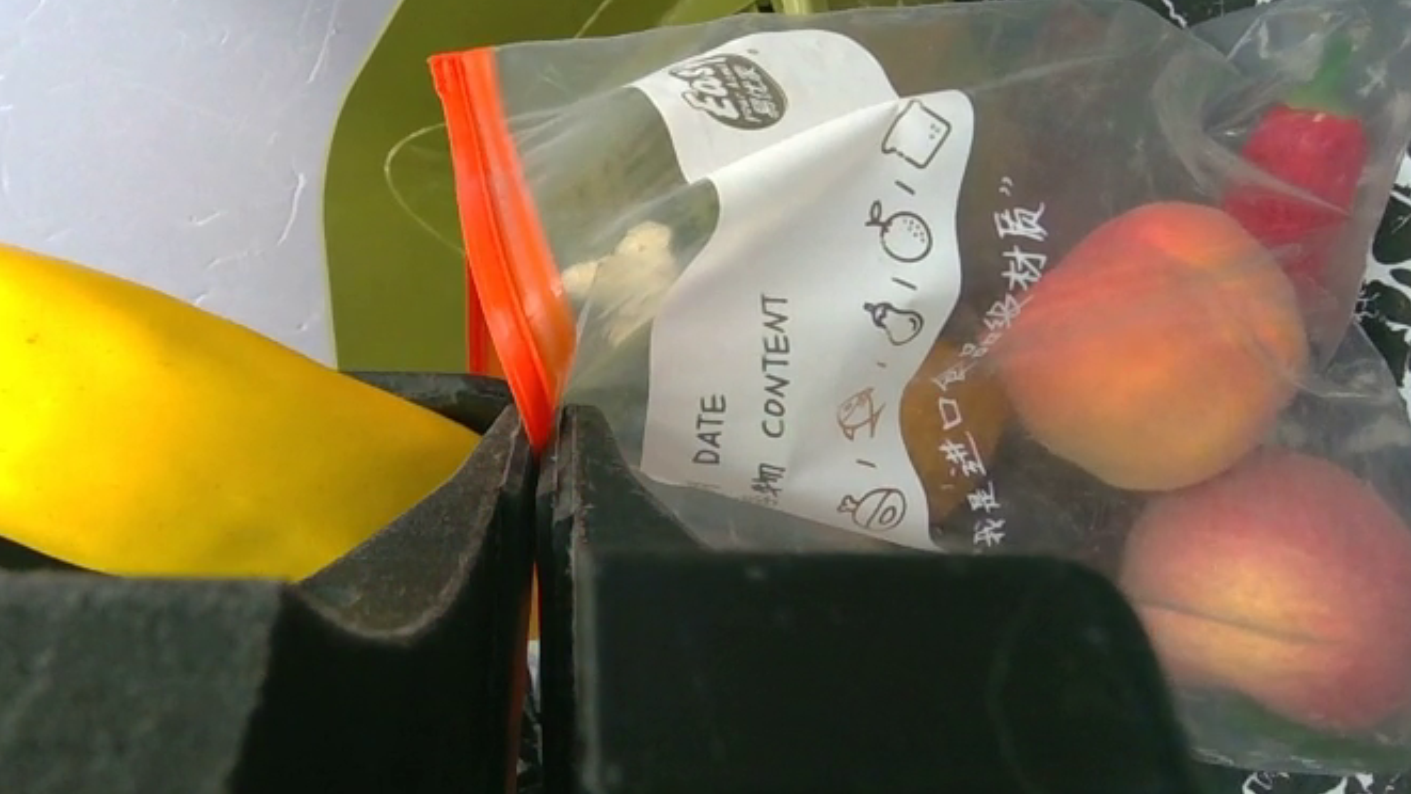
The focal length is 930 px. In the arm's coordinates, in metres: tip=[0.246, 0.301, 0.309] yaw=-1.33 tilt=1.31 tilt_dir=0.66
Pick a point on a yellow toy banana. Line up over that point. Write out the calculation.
Yellow toy banana: pixel (62, 404)
Where the gripper would land: (543, 423)
Error right in the picture ≈ 0.002 m
Error up in the picture ≈ 0.000 m
Picture right, in the arm's axes = (cos(yaw), sin(yaw)) = (cos(-1.33), sin(-1.33)) = (0.238, -0.971)
Picture up, in the arm's axes = (-sin(yaw), cos(yaw)) = (0.971, 0.238)
Move = error right * picture right + error up * picture up = 0.002 * (0.238, -0.971) + 0.000 * (0.971, 0.238) = (0.000, -0.002) m
New position = tip + move = (0.246, 0.301) + (0.000, -0.002) = (0.246, 0.299) m
Length of the move = sqrt(0.000^2 + (-0.002)^2) = 0.002 m
Lined up before the move (within 0.02 m)? 0.002 < 0.02, so yes
